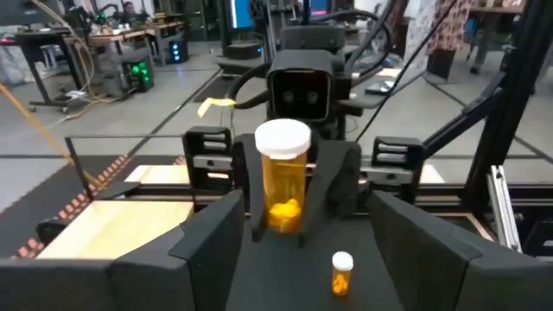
For the log: distance between the surface at <119, 81> and the surface at <159, 44>?
4.8 feet
Measure the straight-line distance from the surface at <486, 53> to the surface at <233, 151>.
19.0 feet
camera to the surface at <11, 140> distance pls
9.5 feet
